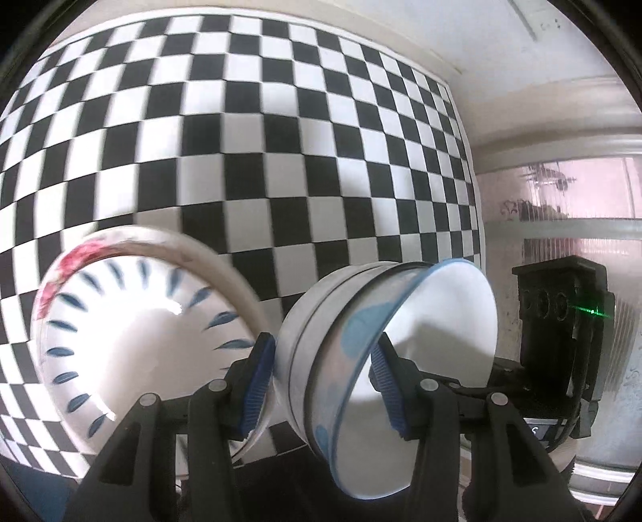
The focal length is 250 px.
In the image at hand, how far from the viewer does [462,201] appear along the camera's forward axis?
1.089ft

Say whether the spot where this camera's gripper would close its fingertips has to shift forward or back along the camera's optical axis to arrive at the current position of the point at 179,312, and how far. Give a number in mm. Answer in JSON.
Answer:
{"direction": "forward", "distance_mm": 26}

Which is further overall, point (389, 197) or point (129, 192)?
point (389, 197)

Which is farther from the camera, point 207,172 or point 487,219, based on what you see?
point 487,219

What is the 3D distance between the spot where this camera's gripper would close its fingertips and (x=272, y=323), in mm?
80

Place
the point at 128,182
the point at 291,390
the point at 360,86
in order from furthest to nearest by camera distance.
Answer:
the point at 360,86 > the point at 128,182 > the point at 291,390

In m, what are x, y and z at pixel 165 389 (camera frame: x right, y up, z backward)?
(-0.126, -0.097, -0.152)

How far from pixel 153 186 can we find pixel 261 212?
0.092 m

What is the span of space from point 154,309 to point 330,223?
16.5 cm

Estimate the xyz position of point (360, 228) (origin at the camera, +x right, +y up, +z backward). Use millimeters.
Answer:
(39, 41, -236)

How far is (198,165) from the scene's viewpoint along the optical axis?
0.530ft

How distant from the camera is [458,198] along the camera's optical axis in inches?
12.78

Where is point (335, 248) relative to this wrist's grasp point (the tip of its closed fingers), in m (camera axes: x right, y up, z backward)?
(0.013, 0.055, -0.093)

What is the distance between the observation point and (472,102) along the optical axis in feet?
1.125

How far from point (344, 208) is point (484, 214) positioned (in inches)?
16.98

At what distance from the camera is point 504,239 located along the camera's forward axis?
1.428ft

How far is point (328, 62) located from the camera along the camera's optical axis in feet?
0.682

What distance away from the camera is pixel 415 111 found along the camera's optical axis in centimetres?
27.5

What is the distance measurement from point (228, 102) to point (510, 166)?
531 millimetres

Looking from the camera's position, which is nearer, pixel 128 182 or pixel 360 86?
pixel 128 182

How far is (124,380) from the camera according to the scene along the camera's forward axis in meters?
0.130

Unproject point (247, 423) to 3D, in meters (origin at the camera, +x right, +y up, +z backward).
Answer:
(-0.025, -0.052, -0.069)

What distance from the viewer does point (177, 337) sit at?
6.20 inches

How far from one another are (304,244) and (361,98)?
7.42 inches

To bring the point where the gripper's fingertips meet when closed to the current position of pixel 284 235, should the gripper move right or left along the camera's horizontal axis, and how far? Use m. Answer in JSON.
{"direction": "left", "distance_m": 0.031}

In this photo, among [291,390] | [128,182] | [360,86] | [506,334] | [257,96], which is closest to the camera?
[291,390]

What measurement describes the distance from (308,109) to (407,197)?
0.149 m
